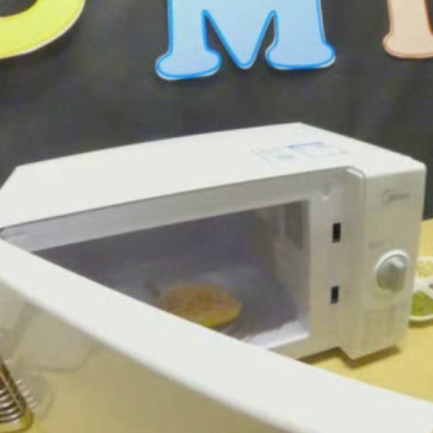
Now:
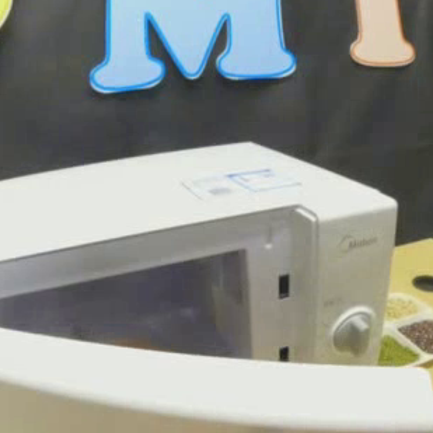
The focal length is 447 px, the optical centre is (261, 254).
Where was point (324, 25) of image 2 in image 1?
[360, 20]
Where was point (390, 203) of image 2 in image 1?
[421, 167]
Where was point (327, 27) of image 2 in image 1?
[362, 22]
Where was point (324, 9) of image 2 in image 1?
[359, 5]
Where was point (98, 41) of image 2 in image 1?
[162, 34]
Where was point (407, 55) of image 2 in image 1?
out of view
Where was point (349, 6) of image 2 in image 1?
[381, 3]
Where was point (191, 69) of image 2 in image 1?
[244, 59]
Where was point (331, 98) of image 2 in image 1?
[368, 87]
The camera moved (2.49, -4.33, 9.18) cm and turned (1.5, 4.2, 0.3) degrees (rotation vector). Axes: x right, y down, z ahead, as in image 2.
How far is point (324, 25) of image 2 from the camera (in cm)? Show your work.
In image 1: (360, 20)
Lens distortion: too large to triangulate
Estimated depth ≈ 71.4 cm
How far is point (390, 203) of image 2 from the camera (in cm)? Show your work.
In image 1: (421, 167)
Lens distortion: too large to triangulate
Estimated depth ≈ 34.1 cm
